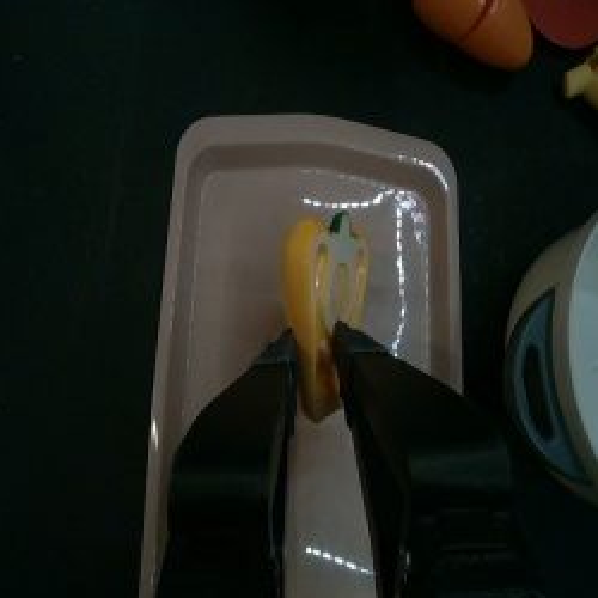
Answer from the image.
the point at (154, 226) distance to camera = 0.197 meters
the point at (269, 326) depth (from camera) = 0.193 meters
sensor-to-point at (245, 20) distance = 0.215 meters
